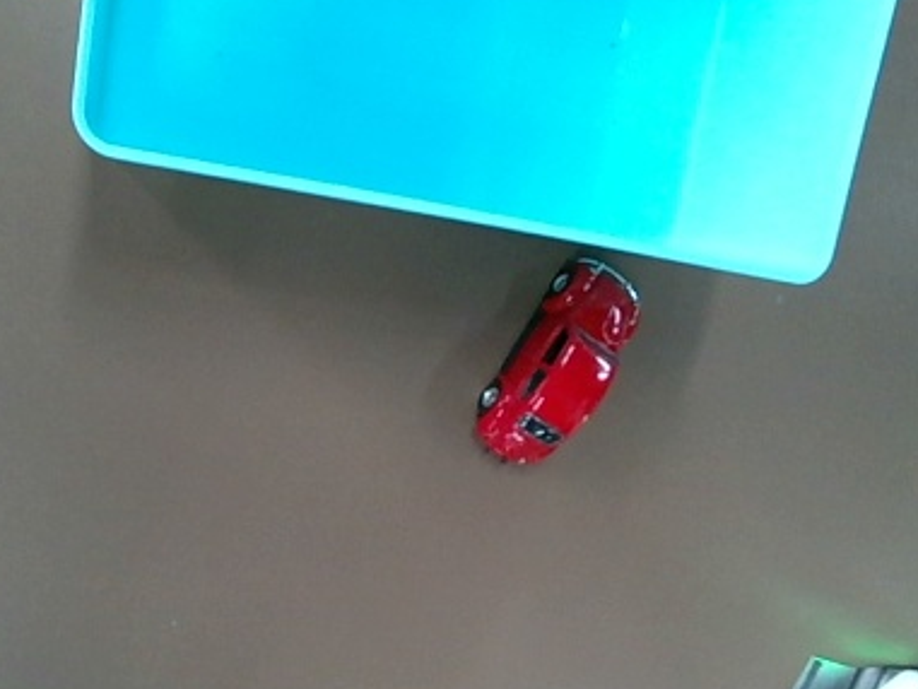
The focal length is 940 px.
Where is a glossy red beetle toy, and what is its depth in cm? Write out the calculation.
Position in the image: (552, 379)
Edge pixels: (502, 459), (618, 273)
Size in the image = sqrt((618 - 502)^2 + (459 - 273)^2) = 219 px
Physical size: about 10.5 cm
Distance from the camera = focal length * physical size / size in the image = 940 * 10.5 / 219 = 45.1 cm
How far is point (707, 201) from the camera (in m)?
0.44
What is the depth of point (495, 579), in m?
0.49
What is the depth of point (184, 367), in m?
0.42
